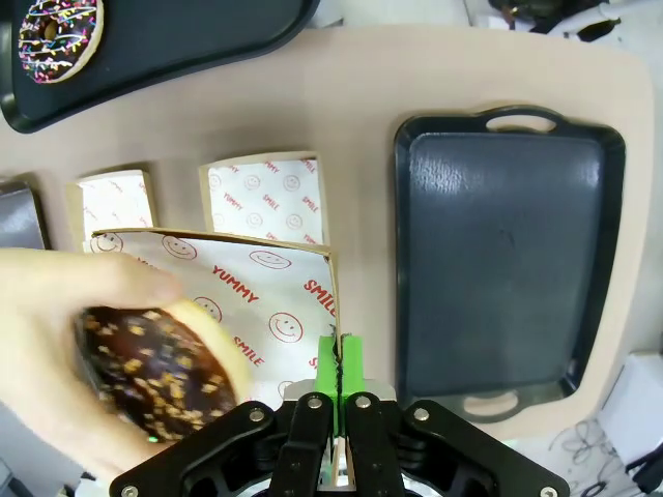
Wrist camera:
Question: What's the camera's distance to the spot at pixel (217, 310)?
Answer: Somewhere near 16.2 centimetres.

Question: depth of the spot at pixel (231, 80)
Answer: Maybe 36.6 centimetres.

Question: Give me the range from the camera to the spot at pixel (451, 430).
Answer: 9.3 centimetres from the camera.

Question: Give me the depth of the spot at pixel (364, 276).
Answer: It's roughly 43.9 centimetres from the lens.

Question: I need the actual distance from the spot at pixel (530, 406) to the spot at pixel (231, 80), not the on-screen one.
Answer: 61.6 centimetres or so.

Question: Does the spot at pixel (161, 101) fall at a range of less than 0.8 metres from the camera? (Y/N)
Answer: Y

